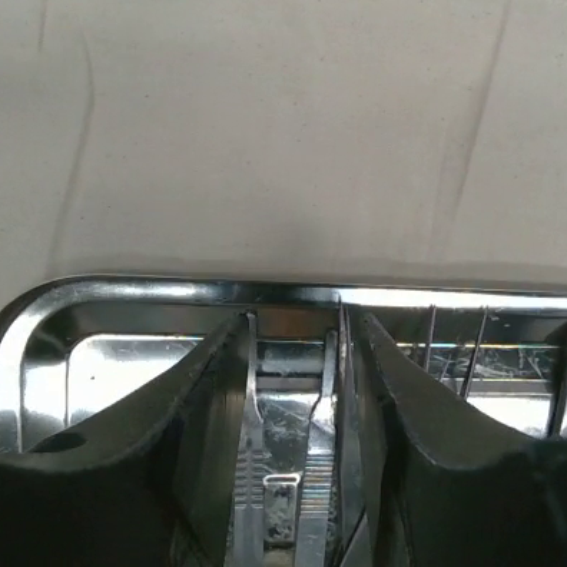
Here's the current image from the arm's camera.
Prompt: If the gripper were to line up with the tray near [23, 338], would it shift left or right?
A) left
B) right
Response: A) left

